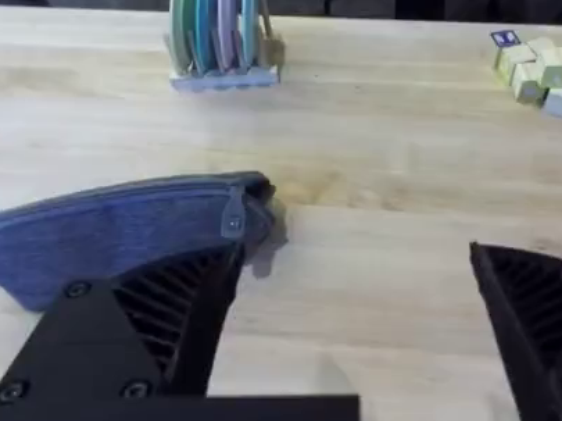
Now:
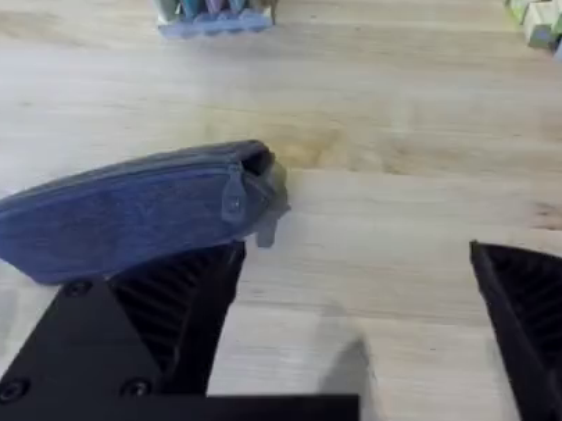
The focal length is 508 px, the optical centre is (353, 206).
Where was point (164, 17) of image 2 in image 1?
[177, 72]
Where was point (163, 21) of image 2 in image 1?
[175, 76]
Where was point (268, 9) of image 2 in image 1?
[274, 67]
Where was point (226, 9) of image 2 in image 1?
[236, 66]
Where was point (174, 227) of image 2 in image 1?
[171, 248]
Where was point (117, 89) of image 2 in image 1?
[126, 134]
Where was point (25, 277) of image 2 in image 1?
[14, 302]
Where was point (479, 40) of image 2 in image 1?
[471, 97]
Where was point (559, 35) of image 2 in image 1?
[546, 89]
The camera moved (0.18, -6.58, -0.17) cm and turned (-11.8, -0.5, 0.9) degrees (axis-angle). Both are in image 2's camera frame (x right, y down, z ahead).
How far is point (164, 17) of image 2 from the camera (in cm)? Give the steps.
Same point in image 1: (177, 72)
Lens distortion: small
With the camera's turn undone = (177, 72) rotated by (11.8, 0.5, -0.9) degrees = (165, -44)
Parallax in y = -44 - 17 = -61 px
Pixels from centre = -44 - 206 = -250 px
Depth = (focal length * move down - pixels from centre * move ahead) / parallax = (508 * (-6.58) - (-250) * (-0.17)) / (-61) = (-3342.64 - 42.5) / (-61) = -3385.14 / (-61) = 55.5 cm
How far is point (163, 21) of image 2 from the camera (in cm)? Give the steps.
Same point in image 1: (175, 76)
Lens distortion: small
With the camera's turn undone = (175, 76) rotated by (11.8, 0.5, -0.9) degrees = (163, -40)
Parallax in y = -40 - 21 = -61 px
Pixels from centre = -40 - 206 = -246 px
Depth = (focal length * move down - pixels from centre * move ahead) / parallax = (508 * (-6.58) - (-246) * (-0.17)) / (-61) = (-3342.64 - 41.82) / (-61) = -3384.46 / (-61) = 55.5 cm
